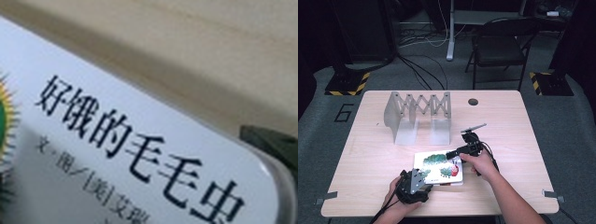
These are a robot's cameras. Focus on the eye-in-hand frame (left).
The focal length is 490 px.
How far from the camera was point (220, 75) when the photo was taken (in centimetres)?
12.6

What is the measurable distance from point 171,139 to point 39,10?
9.4 centimetres

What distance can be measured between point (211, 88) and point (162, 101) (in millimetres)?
44

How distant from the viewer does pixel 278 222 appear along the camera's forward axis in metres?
0.072

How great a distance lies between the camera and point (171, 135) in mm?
82

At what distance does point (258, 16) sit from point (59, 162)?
2.51 inches

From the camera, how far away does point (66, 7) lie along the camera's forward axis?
0.153 m

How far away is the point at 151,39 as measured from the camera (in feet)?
0.448

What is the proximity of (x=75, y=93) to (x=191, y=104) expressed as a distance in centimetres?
4.2

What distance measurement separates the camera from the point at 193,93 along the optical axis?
0.128m

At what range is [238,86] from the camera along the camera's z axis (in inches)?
4.86

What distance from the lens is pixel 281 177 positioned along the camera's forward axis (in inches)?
2.94

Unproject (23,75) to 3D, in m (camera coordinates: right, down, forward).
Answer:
(-0.028, -0.008, 0.105)

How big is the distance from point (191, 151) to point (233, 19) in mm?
58

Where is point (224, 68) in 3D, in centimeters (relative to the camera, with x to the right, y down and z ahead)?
(1.8, -1.1, 12.6)

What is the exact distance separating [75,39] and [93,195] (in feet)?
0.242

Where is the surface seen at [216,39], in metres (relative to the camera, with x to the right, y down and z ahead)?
(0.016, -0.018, 0.129)

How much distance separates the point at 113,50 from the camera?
0.464 ft
